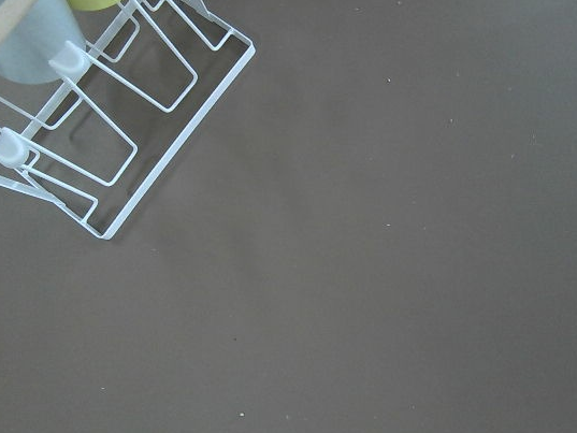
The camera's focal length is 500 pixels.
In camera coordinates, the spot at pixel column 377, row 77 has a depth of 17.9 inches.
Relative to the camera, the spot at pixel column 376, row 212 sits at a depth of 17.2 inches.
The camera sees the spot at pixel column 56, row 63 at a depth of 12.7 inches.
The direct distance between the spot at pixel column 220, row 336 and the spot at pixel column 127, row 166 works out to 7.2 inches.
From the viewpoint of this photo, the spot at pixel column 127, row 166 is 18.6 inches away.
The spot at pixel column 59, row 141 has a depth from the camera of 19.1 inches.
Along the camera's viewing axis, the spot at pixel column 220, row 336 is 17.2 inches out.
